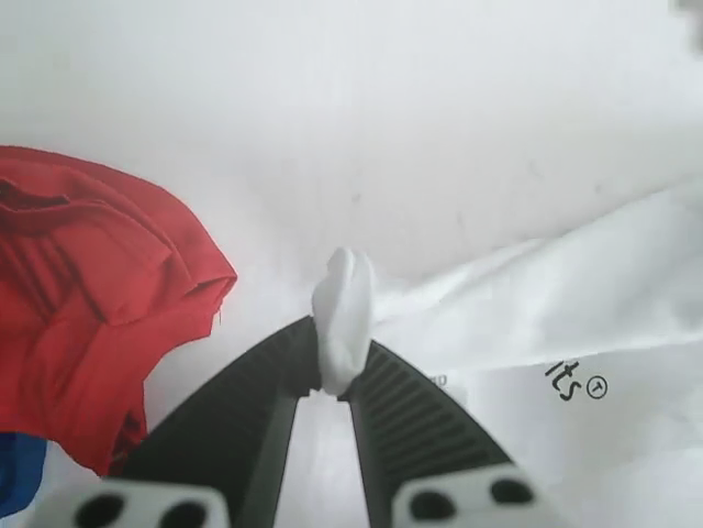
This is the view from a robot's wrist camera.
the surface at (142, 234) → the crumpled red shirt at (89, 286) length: 3.7cm.
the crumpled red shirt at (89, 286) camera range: 26.0cm.
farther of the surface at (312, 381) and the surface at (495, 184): The surface at (495, 184).
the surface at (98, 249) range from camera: 26.6cm.
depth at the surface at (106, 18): 28.2cm.
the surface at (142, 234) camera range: 26.8cm.
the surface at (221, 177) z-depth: 28.3cm.
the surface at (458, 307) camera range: 25.6cm.
